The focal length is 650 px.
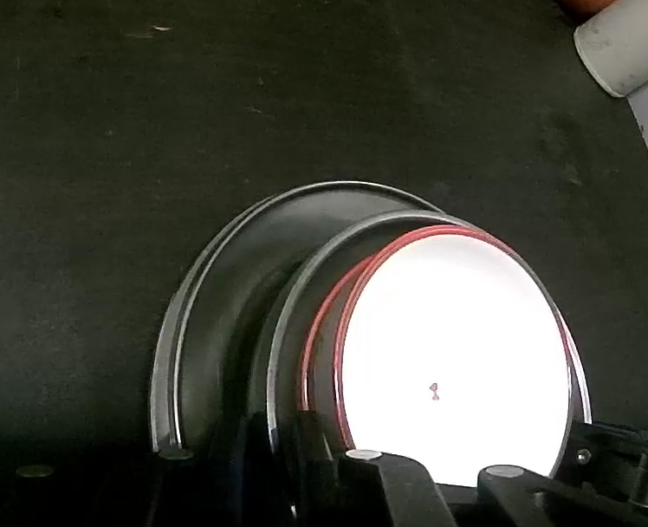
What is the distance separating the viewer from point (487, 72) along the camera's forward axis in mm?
351

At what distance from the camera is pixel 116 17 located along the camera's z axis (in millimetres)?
226

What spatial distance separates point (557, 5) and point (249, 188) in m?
0.351

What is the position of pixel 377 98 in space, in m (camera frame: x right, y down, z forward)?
(0.025, -0.075, 0.289)

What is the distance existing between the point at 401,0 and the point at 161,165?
188 mm

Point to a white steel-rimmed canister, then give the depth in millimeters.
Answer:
(646, 35), 386 millimeters

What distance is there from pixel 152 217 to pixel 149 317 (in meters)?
0.034

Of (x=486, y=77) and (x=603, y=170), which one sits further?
(x=603, y=170)

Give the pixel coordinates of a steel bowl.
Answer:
(291, 308)

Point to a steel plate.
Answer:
(204, 316)

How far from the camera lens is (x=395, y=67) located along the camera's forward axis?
0.304 metres

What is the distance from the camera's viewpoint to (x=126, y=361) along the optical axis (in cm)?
18.5

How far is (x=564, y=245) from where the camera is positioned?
33.1 cm

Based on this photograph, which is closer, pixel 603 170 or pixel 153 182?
pixel 153 182

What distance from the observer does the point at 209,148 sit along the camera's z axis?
228mm

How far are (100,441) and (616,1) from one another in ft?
1.443

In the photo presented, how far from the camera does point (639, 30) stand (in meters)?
0.388

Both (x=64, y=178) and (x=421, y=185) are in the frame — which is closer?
(x=64, y=178)

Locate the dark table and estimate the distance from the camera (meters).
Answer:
(265,22), 0.268 meters

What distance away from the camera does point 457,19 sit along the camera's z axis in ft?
1.167

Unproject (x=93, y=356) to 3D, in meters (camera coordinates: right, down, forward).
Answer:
(-0.067, 0.027, 0.180)
